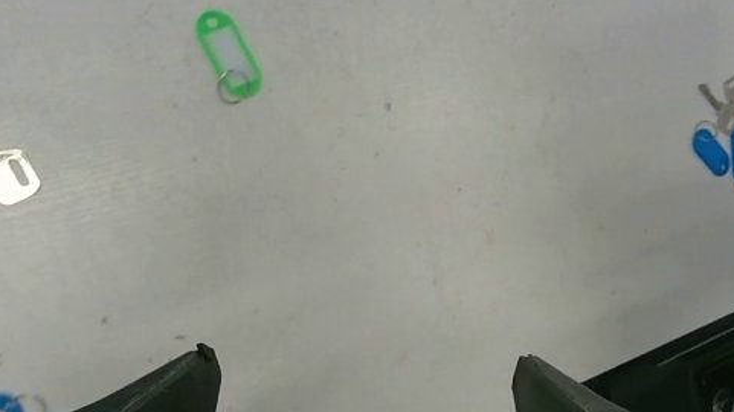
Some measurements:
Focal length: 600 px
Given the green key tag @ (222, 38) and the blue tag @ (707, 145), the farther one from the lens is the blue tag.
